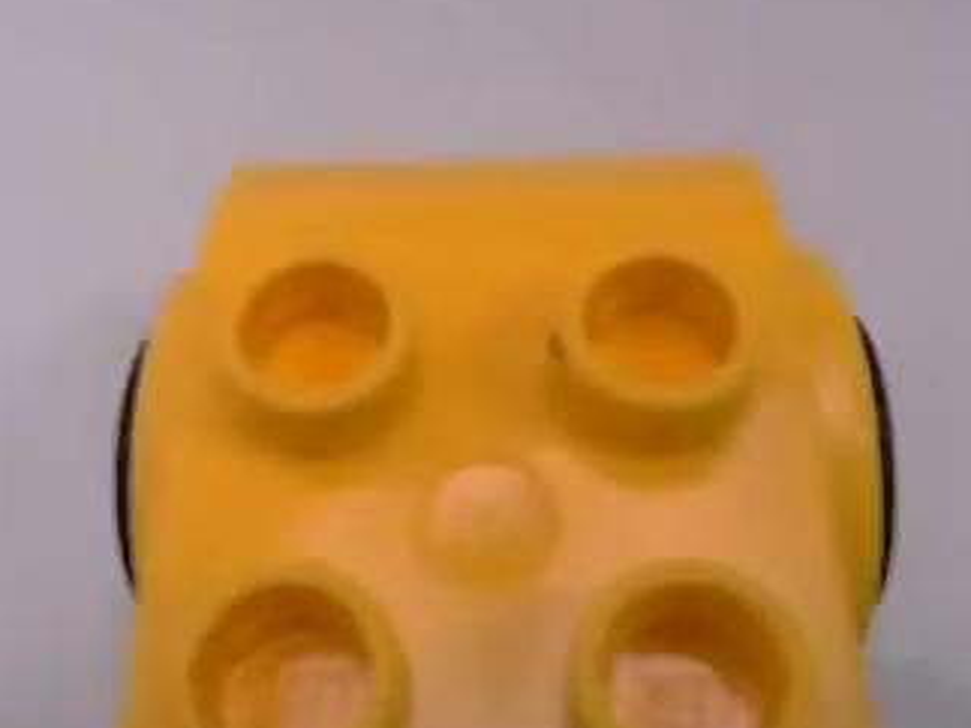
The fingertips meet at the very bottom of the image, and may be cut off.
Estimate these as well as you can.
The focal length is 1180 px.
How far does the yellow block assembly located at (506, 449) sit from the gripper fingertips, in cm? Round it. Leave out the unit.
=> 3
